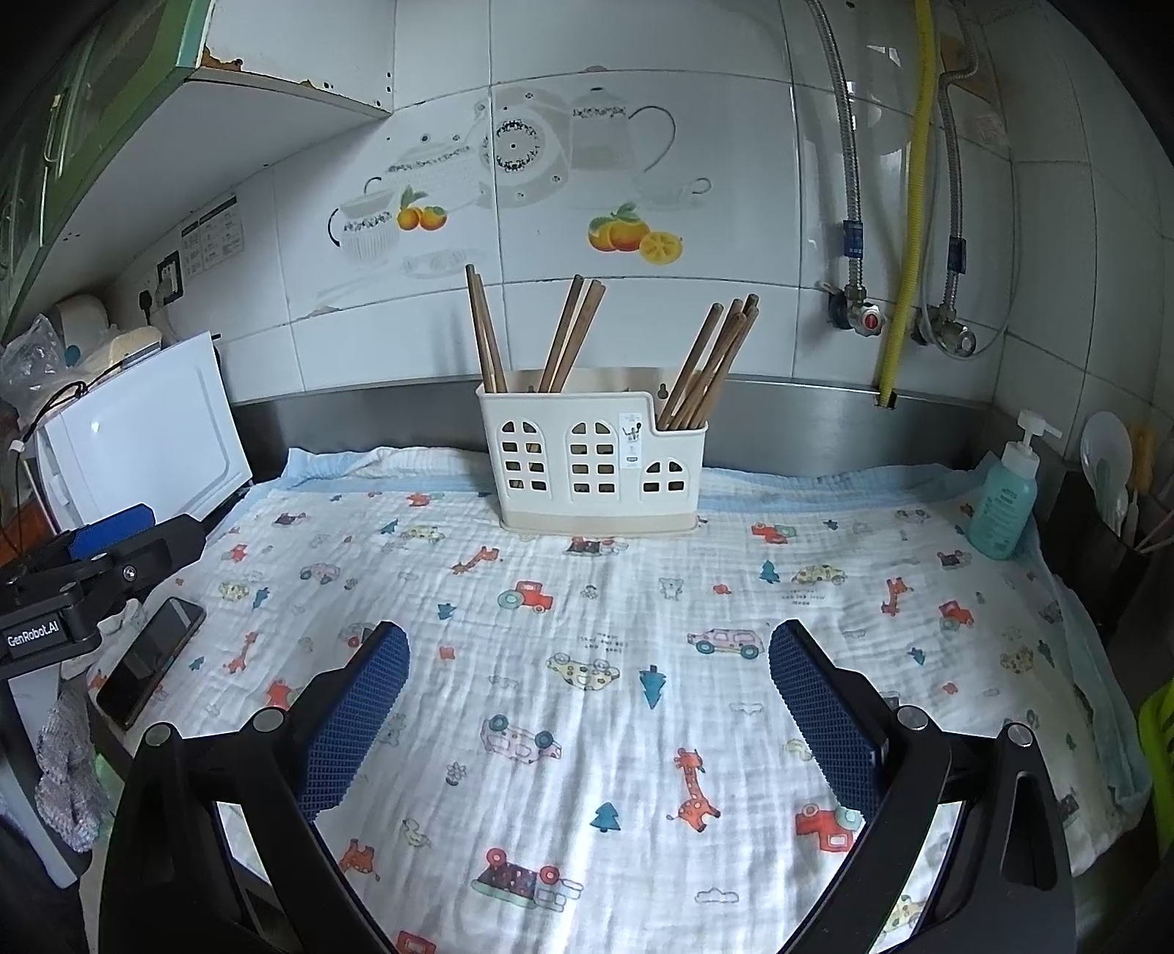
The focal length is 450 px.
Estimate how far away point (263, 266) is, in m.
0.457
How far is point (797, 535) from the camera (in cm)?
40.2
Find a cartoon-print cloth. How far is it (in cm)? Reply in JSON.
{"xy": [588, 766], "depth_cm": 23.0}
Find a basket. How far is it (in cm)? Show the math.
Position in the image: (585, 461)
Endpoints: (491, 456), (703, 448)
Size in pixels = sqrt((703 - 491)^2 + (456 - 448)^2) = 212 px
Actual size: about 18.6 cm
Depth = focal length * actual size / size in pixels = 450 * 18.6 / 212 = 39.5 cm
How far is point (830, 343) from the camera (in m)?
0.441
